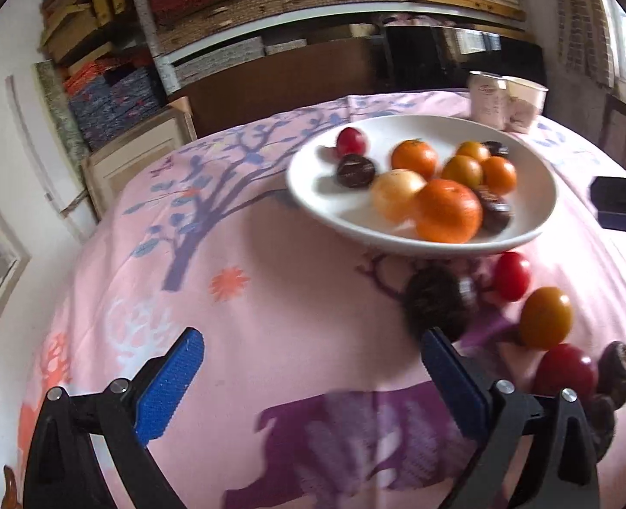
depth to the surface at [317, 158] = 27 centimeters
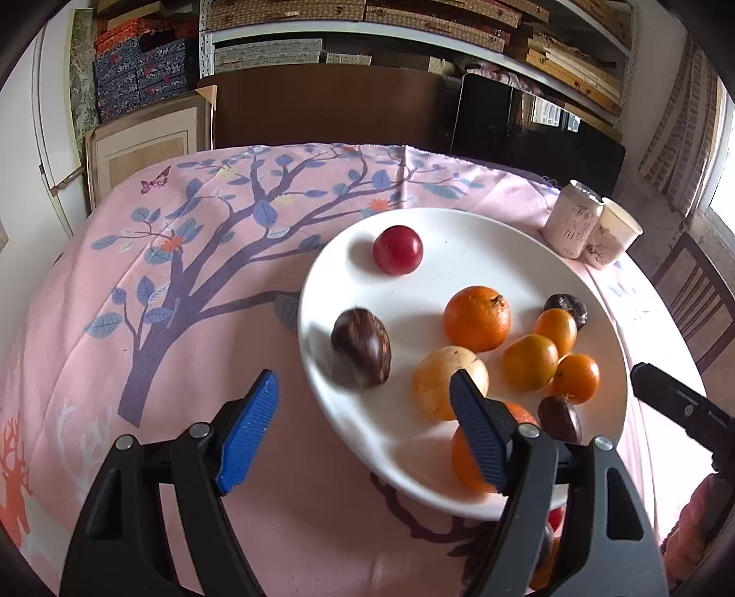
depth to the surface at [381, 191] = 32 centimeters
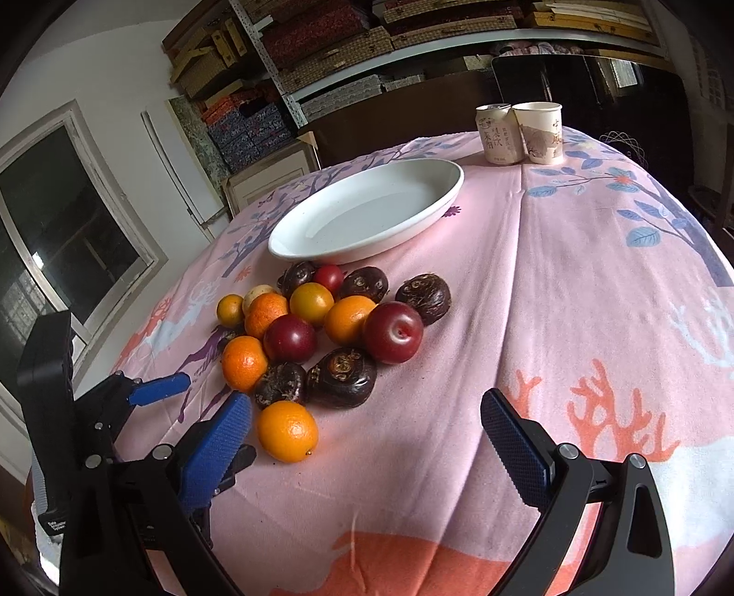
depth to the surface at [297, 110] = 113 centimeters
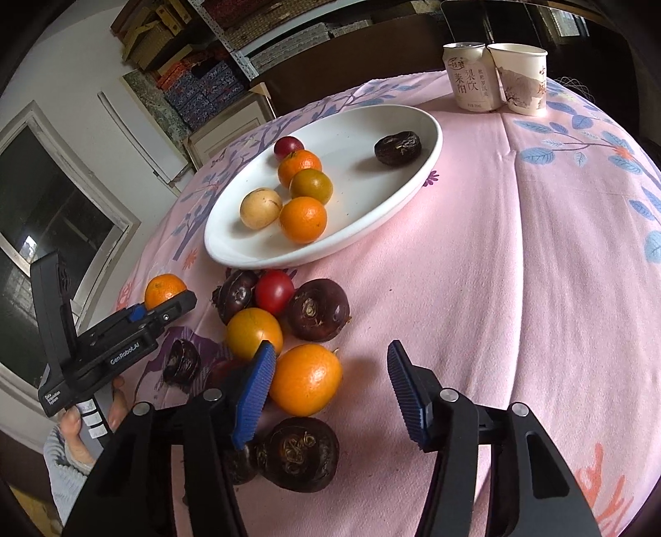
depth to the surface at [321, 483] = 9 centimeters
